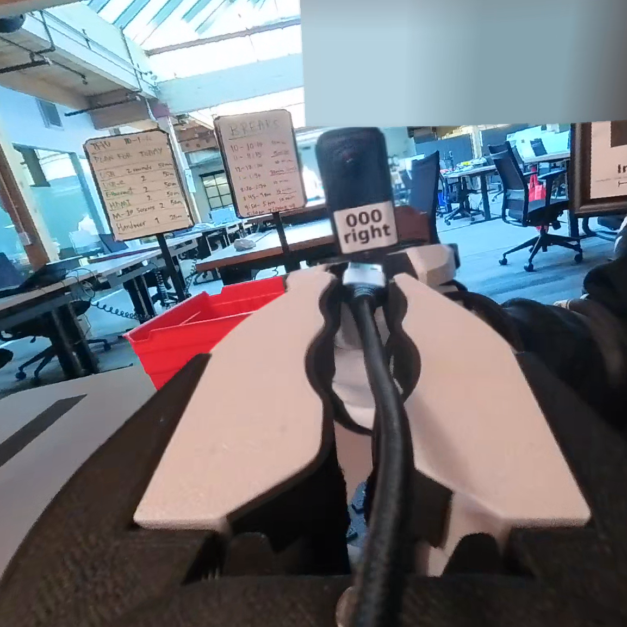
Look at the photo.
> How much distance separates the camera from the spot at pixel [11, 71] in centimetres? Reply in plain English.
I'd say 536.5 centimetres.
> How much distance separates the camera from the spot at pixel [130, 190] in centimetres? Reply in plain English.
I'd say 149.4 centimetres.
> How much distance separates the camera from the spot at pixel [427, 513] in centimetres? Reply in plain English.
I'd say 6.9 centimetres.
